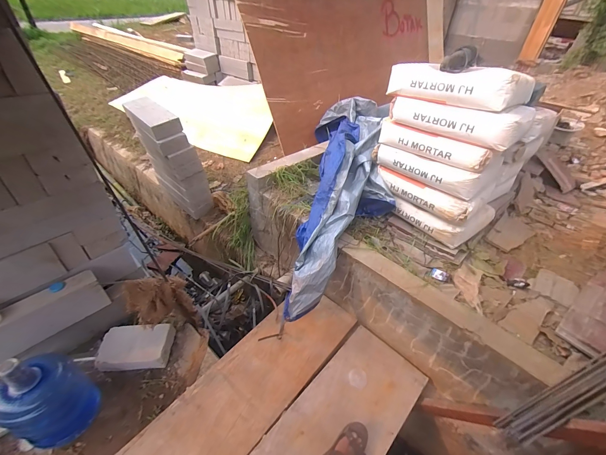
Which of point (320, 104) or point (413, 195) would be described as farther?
point (320, 104)

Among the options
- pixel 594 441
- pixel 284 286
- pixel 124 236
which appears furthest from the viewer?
pixel 284 286

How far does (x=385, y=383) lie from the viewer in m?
1.32

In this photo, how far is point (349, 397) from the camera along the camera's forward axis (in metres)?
1.27

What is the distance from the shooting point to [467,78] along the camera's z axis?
1.07 meters

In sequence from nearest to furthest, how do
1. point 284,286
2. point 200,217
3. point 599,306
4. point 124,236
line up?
point 599,306
point 124,236
point 284,286
point 200,217

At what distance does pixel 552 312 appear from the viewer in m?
1.19

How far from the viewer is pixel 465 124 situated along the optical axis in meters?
1.14

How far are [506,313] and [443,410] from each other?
0.51m

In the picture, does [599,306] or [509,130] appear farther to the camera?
[599,306]

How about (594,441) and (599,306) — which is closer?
(594,441)

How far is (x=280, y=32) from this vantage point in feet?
6.21

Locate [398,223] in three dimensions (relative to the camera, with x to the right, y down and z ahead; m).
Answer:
(0.548, -0.020, 1.597)

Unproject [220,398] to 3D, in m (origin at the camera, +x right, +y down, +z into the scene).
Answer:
(-0.361, 0.750, 1.219)

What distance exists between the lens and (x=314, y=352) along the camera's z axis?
4.664ft

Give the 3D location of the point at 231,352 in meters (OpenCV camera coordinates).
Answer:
(-0.358, 0.627, 1.394)

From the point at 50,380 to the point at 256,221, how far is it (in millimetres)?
1309

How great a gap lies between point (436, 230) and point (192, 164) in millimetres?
1657

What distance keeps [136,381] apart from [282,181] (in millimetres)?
1279

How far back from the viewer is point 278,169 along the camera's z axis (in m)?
1.77

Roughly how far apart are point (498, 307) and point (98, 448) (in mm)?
1717

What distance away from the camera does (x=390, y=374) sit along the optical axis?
135.8cm

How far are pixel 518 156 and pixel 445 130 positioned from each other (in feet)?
1.51
